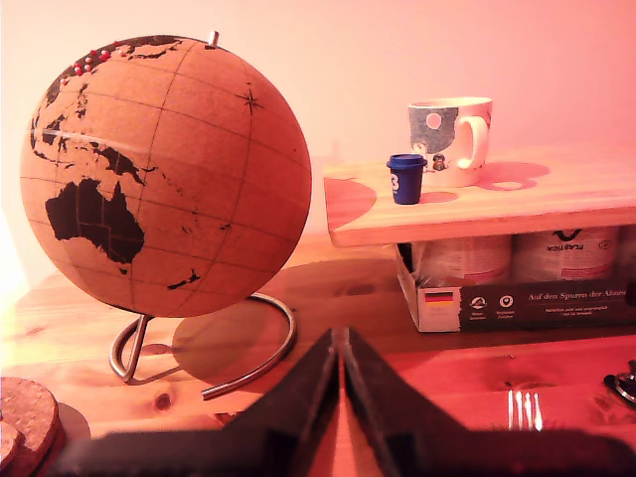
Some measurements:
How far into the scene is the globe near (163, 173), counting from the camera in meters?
roughly 0.336 m

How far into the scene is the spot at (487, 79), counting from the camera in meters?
roughly 0.693 m

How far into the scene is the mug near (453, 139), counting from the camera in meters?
roughly 0.459 m

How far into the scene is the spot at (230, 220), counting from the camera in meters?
roughly 0.372 m

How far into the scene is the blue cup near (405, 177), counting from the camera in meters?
roughly 0.431 m

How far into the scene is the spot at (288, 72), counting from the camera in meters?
roughly 0.692 m

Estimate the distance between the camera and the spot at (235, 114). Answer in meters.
roughly 0.362 m

